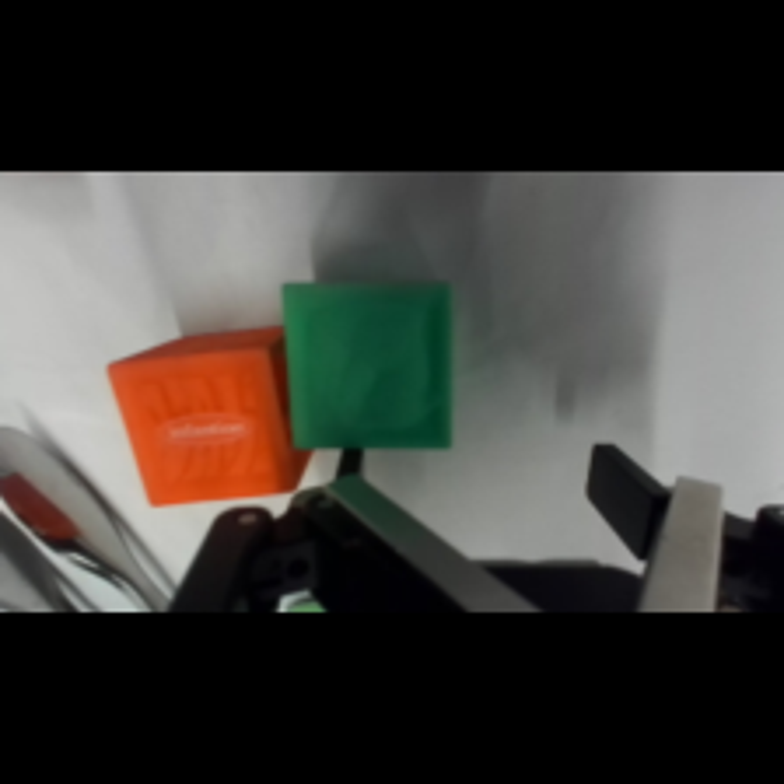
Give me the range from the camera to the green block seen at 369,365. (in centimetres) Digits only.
13.1
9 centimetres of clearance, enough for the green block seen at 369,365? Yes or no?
yes
